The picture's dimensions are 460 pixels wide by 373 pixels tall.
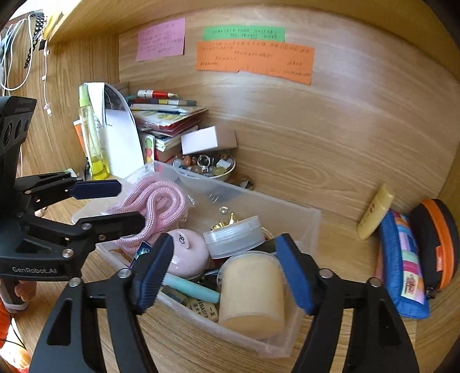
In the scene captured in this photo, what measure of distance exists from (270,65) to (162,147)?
21.8 cm

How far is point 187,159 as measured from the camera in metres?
0.297

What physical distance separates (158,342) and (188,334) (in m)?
0.035

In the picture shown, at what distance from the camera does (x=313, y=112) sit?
0.250 m

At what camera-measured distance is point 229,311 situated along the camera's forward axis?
111 mm

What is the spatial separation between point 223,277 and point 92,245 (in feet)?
0.373

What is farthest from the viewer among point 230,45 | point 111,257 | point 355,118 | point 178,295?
point 230,45

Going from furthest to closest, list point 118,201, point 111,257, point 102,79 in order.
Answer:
point 102,79, point 118,201, point 111,257

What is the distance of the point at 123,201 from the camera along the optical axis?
196 millimetres

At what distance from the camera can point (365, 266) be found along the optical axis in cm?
21.2

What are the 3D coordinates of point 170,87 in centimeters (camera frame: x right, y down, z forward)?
(-12.3, -21.1, 33.4)

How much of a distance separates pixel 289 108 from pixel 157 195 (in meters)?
0.237

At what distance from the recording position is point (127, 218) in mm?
116

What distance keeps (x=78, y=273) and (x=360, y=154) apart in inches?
14.06

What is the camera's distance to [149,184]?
0.229 metres

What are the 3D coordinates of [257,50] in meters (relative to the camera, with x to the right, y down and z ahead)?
(0.045, -0.217, 0.232)

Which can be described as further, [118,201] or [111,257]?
[118,201]

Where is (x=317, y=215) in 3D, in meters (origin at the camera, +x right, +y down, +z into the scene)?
(0.100, 0.033, 0.190)

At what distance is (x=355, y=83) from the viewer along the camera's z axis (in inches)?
7.61

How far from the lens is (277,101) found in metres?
0.267

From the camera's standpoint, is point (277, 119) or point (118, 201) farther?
point (277, 119)

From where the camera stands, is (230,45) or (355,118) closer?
(355,118)

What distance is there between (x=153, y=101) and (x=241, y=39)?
7.90 inches
